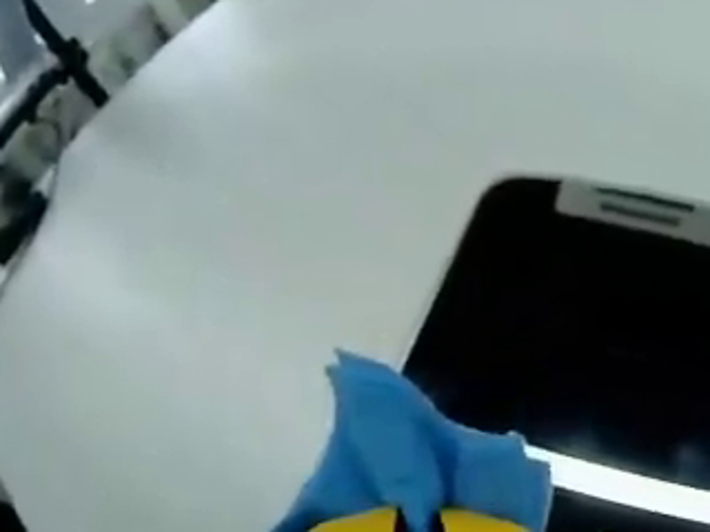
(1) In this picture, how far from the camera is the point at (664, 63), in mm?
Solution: Approximately 205 mm.
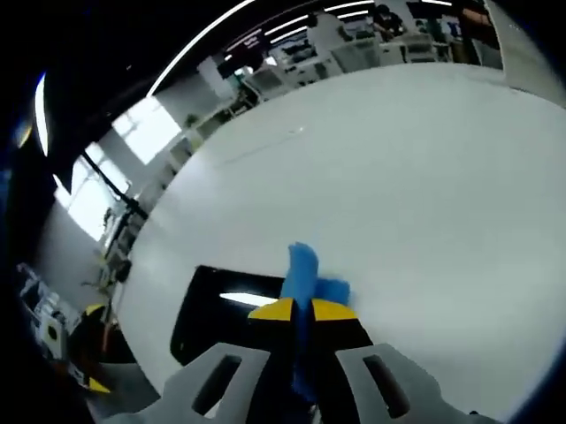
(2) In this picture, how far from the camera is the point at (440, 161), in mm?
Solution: Approximately 182 mm.
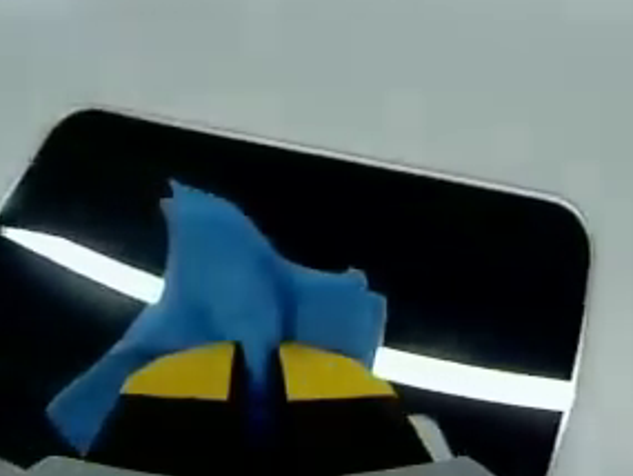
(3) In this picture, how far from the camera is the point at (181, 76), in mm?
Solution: Approximately 202 mm.
